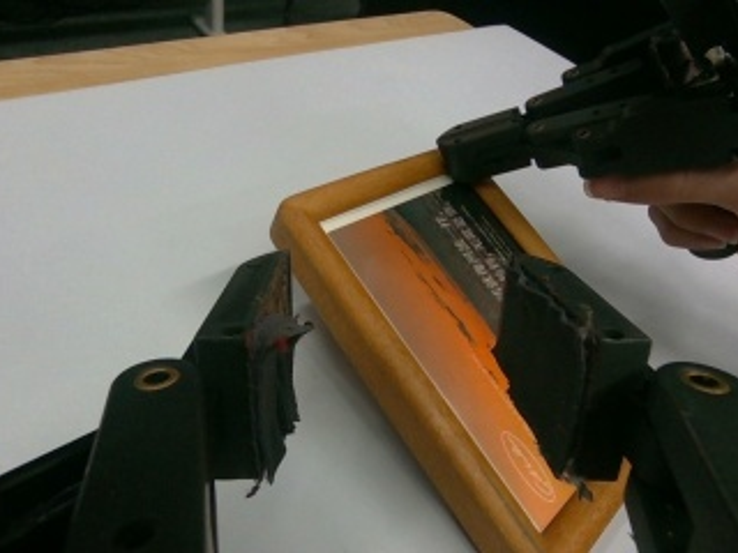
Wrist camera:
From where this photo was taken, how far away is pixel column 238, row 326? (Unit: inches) The camera is 3.0 in from pixel column 238, row 326.
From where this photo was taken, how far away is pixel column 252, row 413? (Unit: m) About 0.076 m from the camera.
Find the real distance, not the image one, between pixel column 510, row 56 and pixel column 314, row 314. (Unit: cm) Straight line: 42.2 cm.
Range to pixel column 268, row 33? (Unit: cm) It's about 49.6 cm away.
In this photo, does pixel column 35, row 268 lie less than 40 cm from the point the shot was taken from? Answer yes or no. Yes
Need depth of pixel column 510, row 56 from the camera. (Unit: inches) Close to 21.1 in.
